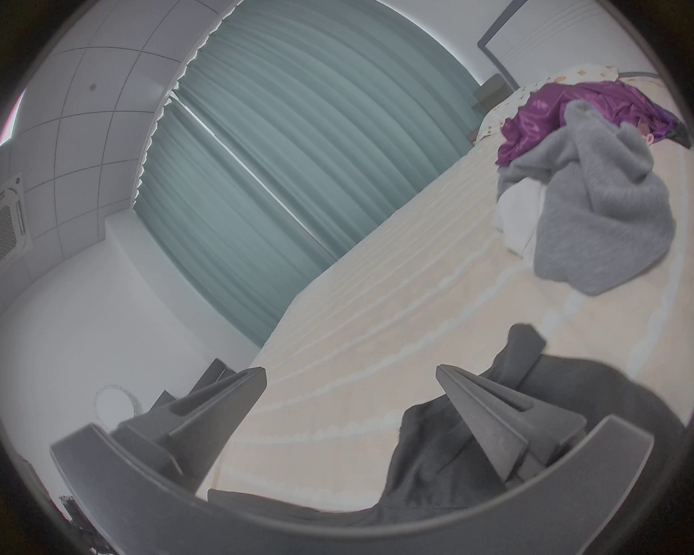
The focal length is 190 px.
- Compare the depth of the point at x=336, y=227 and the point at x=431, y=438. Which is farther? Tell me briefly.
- Looks like the point at x=336, y=227.
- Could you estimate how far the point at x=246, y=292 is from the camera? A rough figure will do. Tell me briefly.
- It's roughly 1810 millimetres from the lens.
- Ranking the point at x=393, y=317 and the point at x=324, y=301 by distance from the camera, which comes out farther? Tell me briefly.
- the point at x=324, y=301
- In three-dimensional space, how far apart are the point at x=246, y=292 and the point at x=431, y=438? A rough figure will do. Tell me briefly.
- About 2037 millimetres, straight-line.
